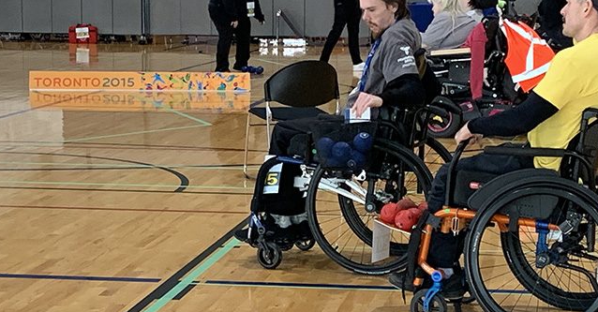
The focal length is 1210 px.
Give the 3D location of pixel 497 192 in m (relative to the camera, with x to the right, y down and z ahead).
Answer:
(0.66, 0.12, 4.03)

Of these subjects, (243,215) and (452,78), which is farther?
(452,78)

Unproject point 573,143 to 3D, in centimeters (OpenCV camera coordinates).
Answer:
(94, -4, 415)

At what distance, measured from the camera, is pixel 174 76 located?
1239 cm

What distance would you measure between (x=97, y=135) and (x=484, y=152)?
5443mm

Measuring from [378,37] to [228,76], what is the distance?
7.01 meters

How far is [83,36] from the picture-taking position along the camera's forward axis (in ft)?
69.9

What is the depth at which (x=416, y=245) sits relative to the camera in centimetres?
427

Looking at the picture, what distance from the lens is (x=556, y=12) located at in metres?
6.53

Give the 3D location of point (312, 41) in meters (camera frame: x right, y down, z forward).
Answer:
(0.24, -1.99, 21.01)

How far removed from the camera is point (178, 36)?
21946 millimetres

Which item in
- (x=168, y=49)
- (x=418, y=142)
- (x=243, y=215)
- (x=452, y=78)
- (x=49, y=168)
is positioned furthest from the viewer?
(x=168, y=49)

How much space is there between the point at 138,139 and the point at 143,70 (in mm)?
6376

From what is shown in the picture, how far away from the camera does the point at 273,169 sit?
514 cm

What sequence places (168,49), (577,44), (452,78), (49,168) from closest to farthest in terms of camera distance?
(577,44) < (49,168) < (452,78) < (168,49)

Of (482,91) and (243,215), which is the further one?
(482,91)

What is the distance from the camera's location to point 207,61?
16822mm

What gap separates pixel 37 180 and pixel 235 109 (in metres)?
3.79

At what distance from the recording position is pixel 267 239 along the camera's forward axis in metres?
5.13

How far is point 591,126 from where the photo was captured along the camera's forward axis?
4085 millimetres

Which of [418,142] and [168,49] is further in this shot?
[168,49]

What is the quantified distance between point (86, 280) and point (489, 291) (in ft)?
5.30

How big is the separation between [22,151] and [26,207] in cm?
206
